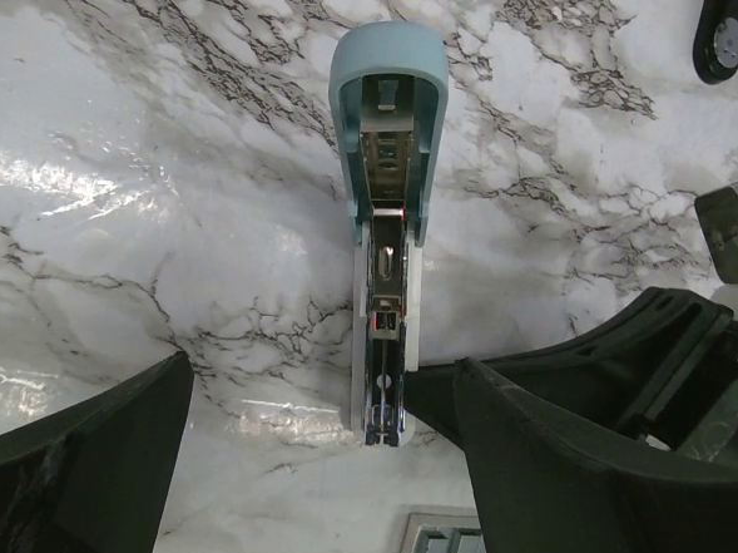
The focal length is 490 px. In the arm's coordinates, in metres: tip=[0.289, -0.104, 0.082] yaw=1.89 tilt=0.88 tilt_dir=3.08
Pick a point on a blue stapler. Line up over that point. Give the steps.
Blue stapler: pixel (390, 75)
Where the gripper would land: (261, 338)
Error right in the image ≈ 0.005 m
Error up in the image ≈ 0.075 m
Image right, in the arm's axes = (cos(yaw), sin(yaw)) = (cos(1.89), sin(1.89)) = (-0.314, 0.949)
Image up, in the arm's axes = (-sin(yaw), cos(yaw)) = (-0.949, -0.314)
Move = error right · image right + error up · image up = 0.005 · (-0.314, 0.949) + 0.075 · (-0.949, -0.314) = (-0.073, -0.019) m
New position = tip + move = (0.289, -0.104) + (-0.073, -0.019) = (0.216, -0.123) m
Distance to move = √((-0.073)² + (-0.019)²) = 0.075 m
Lined up to begin with (within 0.02 m)? 0.075 ≥ 0.02, so no
